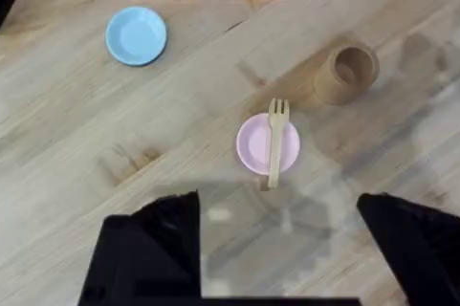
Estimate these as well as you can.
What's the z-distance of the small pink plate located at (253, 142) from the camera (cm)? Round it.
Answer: 44
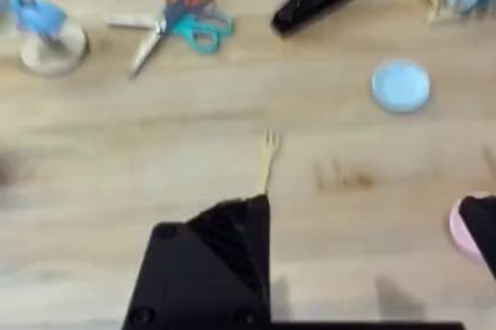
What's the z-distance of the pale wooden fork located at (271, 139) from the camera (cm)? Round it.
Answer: 58
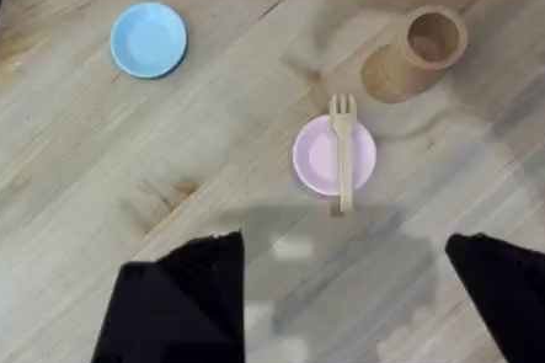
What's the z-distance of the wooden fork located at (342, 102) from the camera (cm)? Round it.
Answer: 44
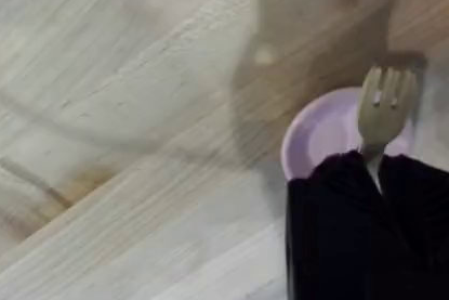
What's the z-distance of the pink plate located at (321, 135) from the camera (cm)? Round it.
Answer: 23
